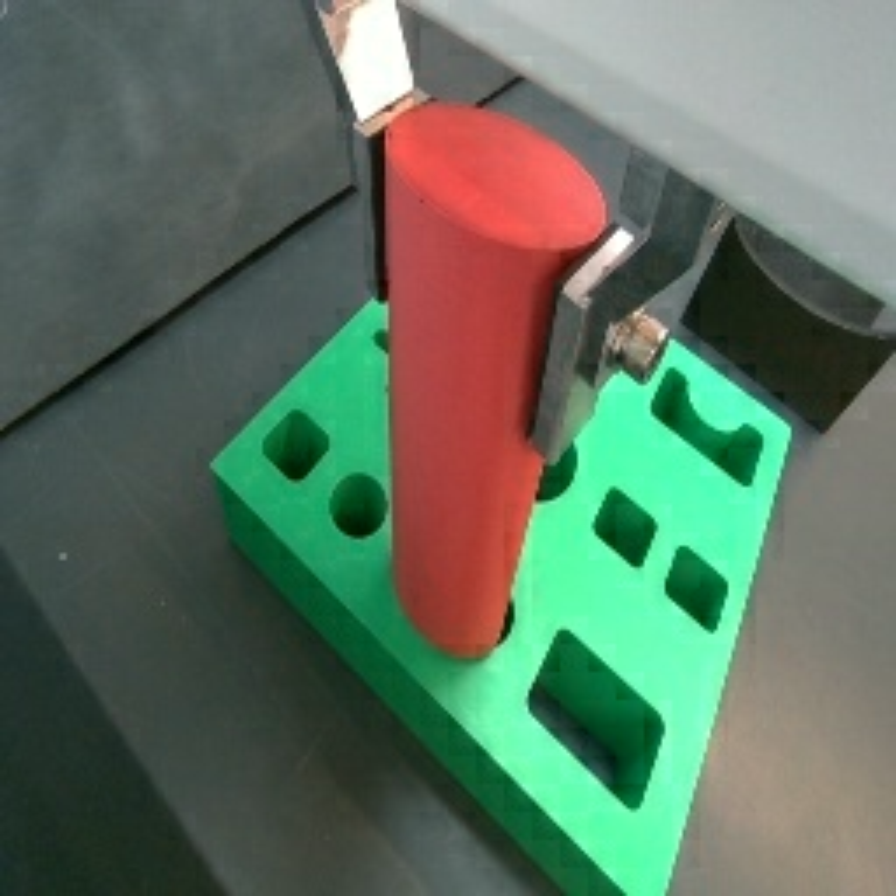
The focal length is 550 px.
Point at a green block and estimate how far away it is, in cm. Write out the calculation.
Position in the image: (586, 733)
Endpoints: (397, 712), (733, 390)
Apparent span = √((733 - 397)² + (712 - 390)²) = 465 px
Physical span ≈ 24.0 cm
Depth = focal length · physical span / apparent span = 550 · 24.0 / 465 = 28.4 cm
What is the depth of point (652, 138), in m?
0.073
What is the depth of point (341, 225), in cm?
42.6
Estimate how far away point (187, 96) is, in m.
0.350
